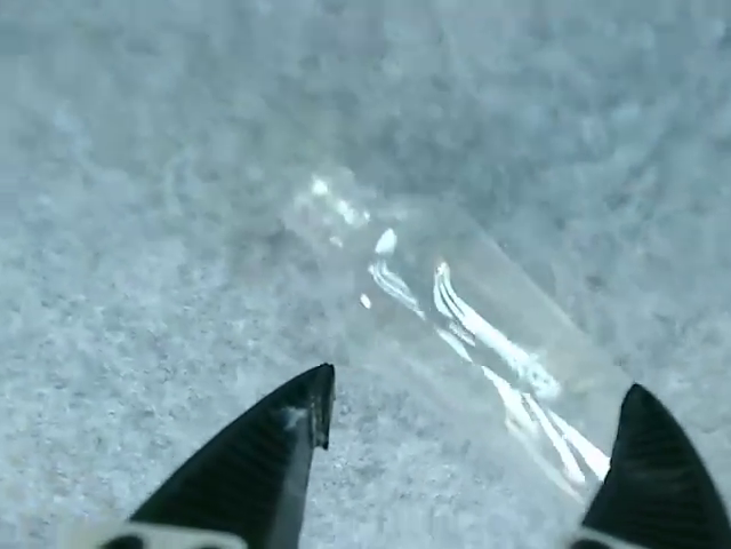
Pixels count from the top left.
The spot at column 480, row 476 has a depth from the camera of 201 mm.
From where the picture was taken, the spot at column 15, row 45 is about 115 mm away.
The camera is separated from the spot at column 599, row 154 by 132 mm.
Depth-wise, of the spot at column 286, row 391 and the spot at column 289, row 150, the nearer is the spot at column 286, row 391.
